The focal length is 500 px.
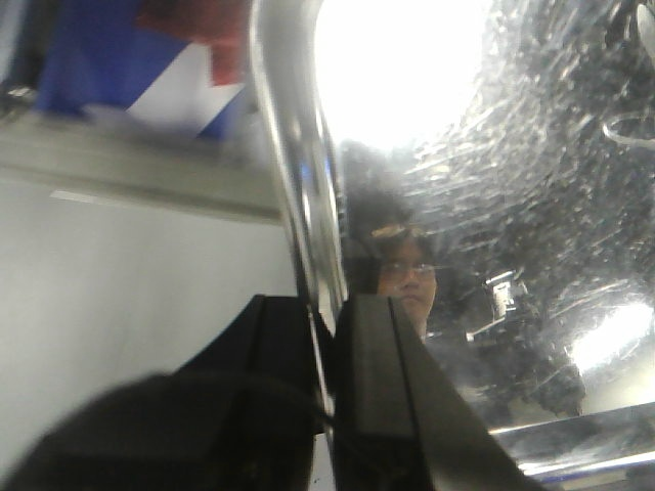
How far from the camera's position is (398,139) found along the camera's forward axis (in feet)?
0.459

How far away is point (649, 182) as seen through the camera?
154mm

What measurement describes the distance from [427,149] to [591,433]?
13.6 cm

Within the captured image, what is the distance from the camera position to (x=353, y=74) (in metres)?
0.134

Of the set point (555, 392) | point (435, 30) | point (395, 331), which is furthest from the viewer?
point (555, 392)

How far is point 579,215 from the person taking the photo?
158 mm

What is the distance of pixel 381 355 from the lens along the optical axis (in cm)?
8.3

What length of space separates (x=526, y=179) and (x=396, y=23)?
0.059 metres

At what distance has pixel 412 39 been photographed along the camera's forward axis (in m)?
0.131

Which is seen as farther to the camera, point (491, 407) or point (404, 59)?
point (491, 407)

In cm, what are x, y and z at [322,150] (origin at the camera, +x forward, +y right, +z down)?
(14.1, 0.2, -2.0)

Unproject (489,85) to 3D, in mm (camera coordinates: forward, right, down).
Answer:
(135, 46, -37)

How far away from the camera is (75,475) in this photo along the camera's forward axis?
48 millimetres

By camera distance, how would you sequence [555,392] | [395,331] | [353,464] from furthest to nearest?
[555,392] → [395,331] → [353,464]

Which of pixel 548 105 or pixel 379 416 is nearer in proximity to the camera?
pixel 379 416

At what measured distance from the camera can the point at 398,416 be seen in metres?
0.068

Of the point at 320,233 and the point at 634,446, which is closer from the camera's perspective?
the point at 320,233

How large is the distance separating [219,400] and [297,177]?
87mm

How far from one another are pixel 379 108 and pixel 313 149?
2.1 centimetres

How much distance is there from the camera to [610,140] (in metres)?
0.147

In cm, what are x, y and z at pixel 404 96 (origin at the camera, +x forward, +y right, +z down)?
(13.6, 2.4, -3.4)

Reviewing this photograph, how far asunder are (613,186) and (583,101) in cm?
3.2
